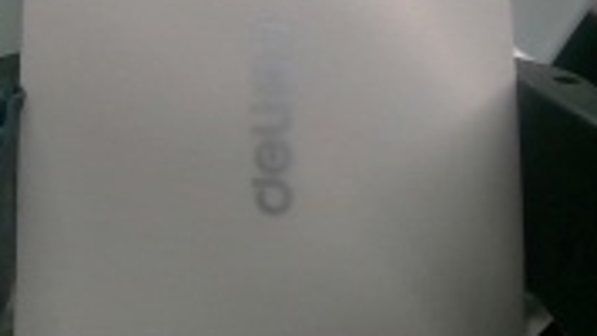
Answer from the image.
Relative to the camera, pixel 166,223 sits at a depth of 86 mm.
The distance from the camera to pixel 172,173 is 86 mm.
Relative to the camera, pixel 239,85 sits at a depth of 86 mm.
From the look of it, pixel 437,196 is 90 mm from the camera.
The distance between the lens and pixel 280,72 is 87 mm.
